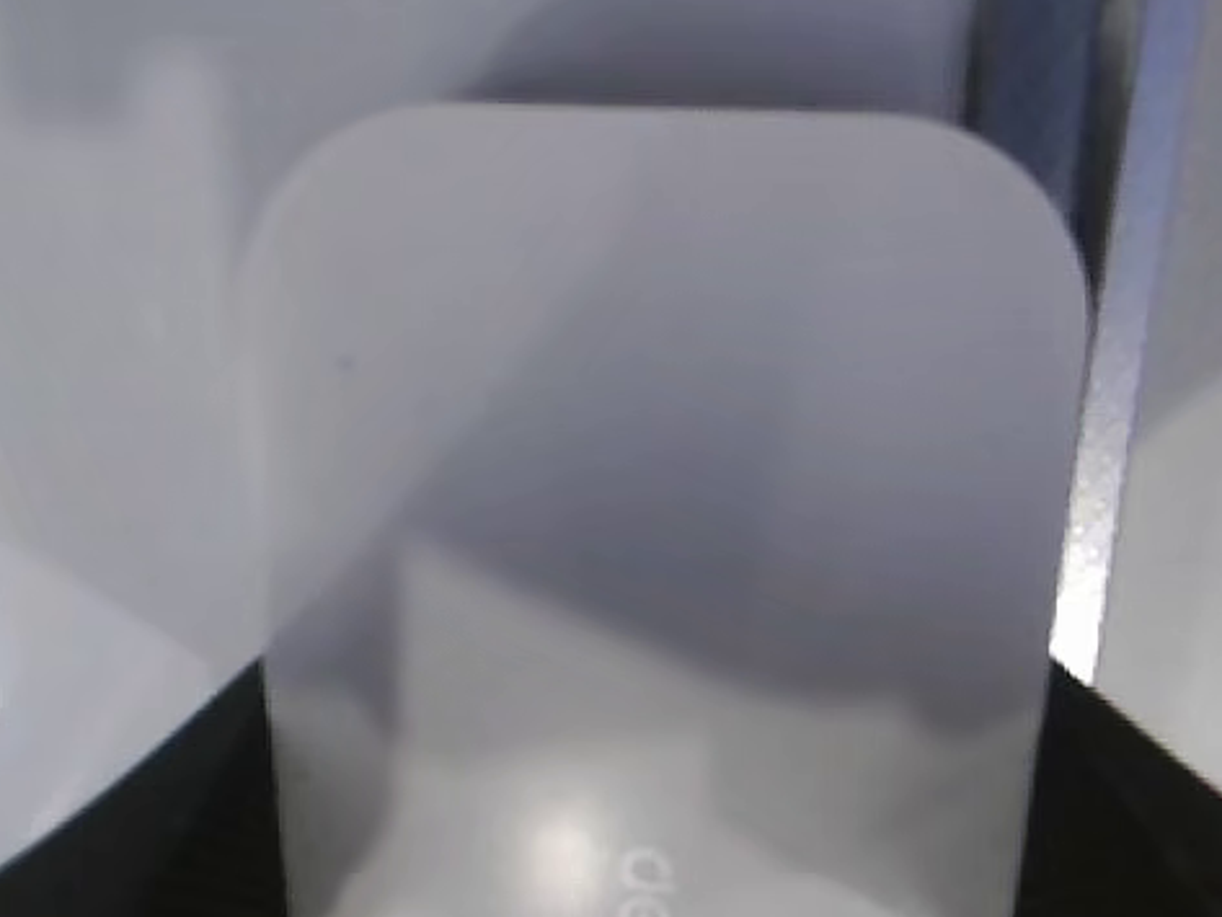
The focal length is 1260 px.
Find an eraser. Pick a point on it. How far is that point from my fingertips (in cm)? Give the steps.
Where the fingertips would meet: at (644, 719), depth ≈ 12.1 cm
Eraser: at (667, 605), depth ≈ 9.4 cm
Ahead = object depth - fingertip depth = 9.4 - 12.1 = -2.7 cm
Right of the fingertips ≈ 0.2 cm
Down from the fingertips ≈ -1.4 cm
Distance = √(ahead² + right² + down²) = √((-2.7)² + 0.2² + (-1.4)²) = 3.0 cm
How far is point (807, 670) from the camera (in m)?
0.095
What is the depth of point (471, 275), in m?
0.089
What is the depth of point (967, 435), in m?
0.090
